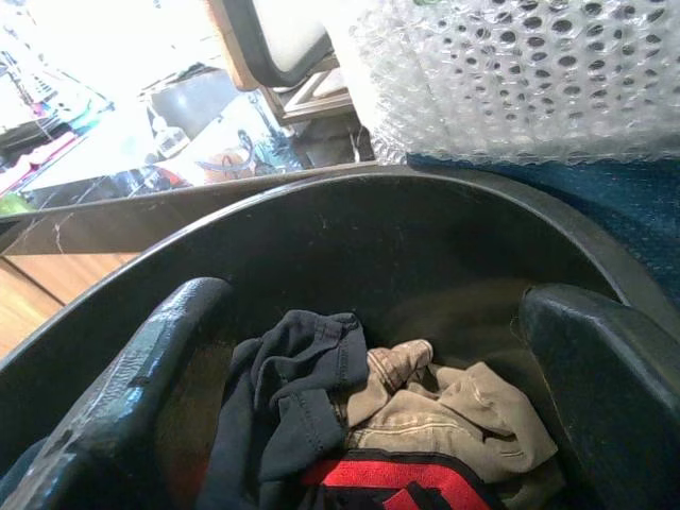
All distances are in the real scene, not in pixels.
The point at (x=129, y=291) is how far from the point at (x=523, y=491)? approximately 27.4 centimeters
I want to know how far the point at (x=531, y=180) is from the camera. approximately 21.1 centimeters
Can you tell how far the point at (x=523, y=491) is from the camera? approximately 23.8 centimeters
Depth reading at the point at (x=617, y=308)? approximately 7.7 centimeters
From the camera's point of view, is the point at (x=350, y=133) more than 24 centimeters away? Reply YES or NO. YES
Which of the point at (x=129, y=291) or the point at (x=532, y=66) is the shorter distance from the camera? the point at (x=532, y=66)
Work out how far the point at (x=215, y=281) is from the camera's viewpoint. approximately 9.7 centimeters
